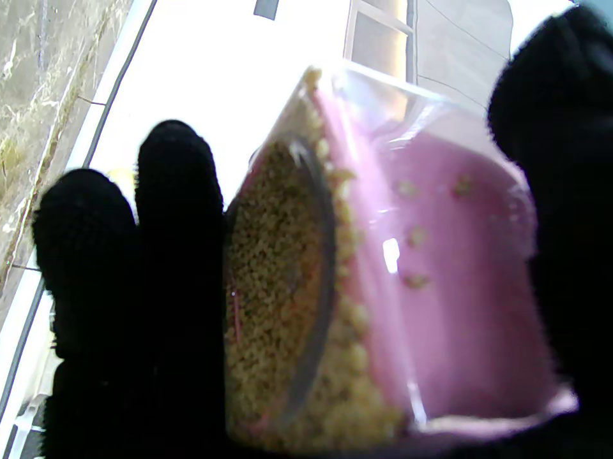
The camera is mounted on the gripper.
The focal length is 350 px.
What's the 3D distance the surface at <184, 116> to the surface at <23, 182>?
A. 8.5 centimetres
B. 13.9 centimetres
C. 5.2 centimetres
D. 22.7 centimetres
D
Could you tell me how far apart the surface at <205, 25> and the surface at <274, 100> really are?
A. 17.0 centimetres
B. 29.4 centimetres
A
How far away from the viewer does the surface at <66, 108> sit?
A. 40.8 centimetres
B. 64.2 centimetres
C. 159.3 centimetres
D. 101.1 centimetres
A
